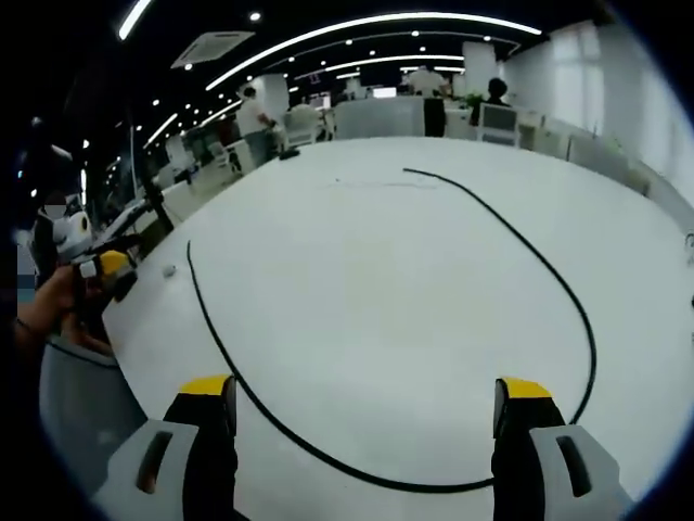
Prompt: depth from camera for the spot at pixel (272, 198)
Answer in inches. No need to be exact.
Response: The depth is 22 in.

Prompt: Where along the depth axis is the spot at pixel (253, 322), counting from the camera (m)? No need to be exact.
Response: About 0.25 m from the camera.

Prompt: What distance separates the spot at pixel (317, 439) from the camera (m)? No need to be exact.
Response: 0.15 m.

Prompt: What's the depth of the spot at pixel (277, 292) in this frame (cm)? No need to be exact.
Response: It's roughly 28 cm from the lens.

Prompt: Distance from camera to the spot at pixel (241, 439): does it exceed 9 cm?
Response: yes

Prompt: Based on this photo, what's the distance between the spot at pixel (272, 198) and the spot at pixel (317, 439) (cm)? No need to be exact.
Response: That's roughly 55 cm.

